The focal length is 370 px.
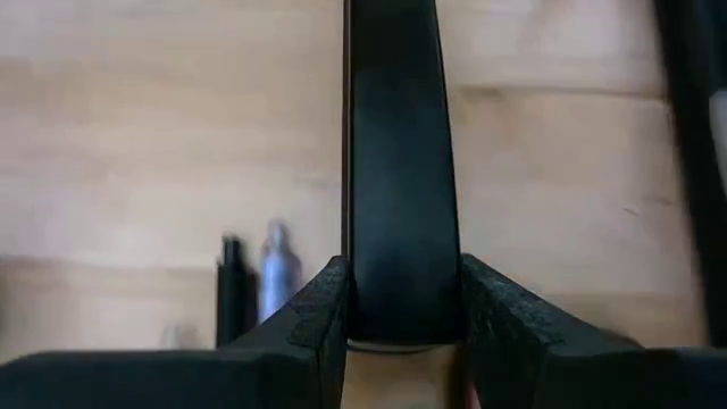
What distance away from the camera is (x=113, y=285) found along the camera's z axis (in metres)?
0.139

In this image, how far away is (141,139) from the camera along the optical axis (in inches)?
6.02

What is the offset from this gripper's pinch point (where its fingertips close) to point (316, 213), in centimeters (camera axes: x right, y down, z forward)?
(-3.0, -1.6, 3.9)

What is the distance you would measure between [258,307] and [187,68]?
109 mm

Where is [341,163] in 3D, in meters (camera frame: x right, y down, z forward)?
(-0.010, -0.018, 0.153)

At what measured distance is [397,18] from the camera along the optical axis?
0.123 meters

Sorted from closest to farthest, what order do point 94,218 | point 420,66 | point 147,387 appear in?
point 147,387, point 420,66, point 94,218

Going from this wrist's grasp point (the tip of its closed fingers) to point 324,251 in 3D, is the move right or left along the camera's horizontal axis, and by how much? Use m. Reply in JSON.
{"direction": "left", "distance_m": 0.027}

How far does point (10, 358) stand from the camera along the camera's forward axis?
0.434ft

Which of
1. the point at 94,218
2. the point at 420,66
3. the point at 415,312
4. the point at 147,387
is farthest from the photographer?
the point at 94,218

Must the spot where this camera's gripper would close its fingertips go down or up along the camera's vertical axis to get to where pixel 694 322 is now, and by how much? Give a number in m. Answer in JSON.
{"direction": "down", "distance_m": 0.027}

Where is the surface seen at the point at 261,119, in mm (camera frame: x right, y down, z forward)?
(-44, -37, 157)

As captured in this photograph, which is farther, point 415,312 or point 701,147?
point 701,147

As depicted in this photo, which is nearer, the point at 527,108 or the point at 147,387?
the point at 147,387

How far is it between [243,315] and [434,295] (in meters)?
0.078

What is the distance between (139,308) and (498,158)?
0.155 m

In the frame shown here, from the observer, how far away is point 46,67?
159mm

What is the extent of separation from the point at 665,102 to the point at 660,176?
0.037m

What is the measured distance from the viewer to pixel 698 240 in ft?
0.489

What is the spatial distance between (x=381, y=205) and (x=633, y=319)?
0.115 meters

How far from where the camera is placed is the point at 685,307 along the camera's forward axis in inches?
5.62

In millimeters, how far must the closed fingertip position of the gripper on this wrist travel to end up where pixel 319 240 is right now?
46

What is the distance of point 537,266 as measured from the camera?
14.5 centimetres

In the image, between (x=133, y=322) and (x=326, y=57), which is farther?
(x=326, y=57)

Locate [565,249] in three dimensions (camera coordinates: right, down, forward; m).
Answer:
(0.081, 0.017, 0.147)

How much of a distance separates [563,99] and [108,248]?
0.202 meters

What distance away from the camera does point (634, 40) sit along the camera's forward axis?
172mm
